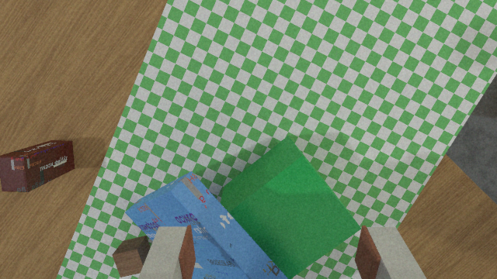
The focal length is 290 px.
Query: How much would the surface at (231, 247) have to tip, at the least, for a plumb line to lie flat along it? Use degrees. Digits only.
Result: 46
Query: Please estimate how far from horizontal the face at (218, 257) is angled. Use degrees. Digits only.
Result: 46
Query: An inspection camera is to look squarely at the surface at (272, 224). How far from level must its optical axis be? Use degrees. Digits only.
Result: 90
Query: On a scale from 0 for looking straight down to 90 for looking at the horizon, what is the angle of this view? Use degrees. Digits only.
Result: 11
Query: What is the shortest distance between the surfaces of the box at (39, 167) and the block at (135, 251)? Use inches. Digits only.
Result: 3.2
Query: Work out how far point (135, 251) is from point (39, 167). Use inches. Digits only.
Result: 4.1
